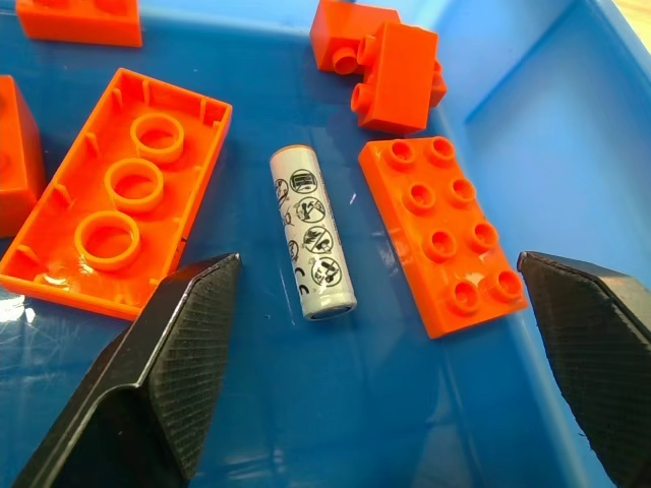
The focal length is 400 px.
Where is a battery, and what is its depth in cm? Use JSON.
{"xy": [323, 285], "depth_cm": 9.8}
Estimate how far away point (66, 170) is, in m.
0.089
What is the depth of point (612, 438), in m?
0.066
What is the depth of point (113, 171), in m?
0.092
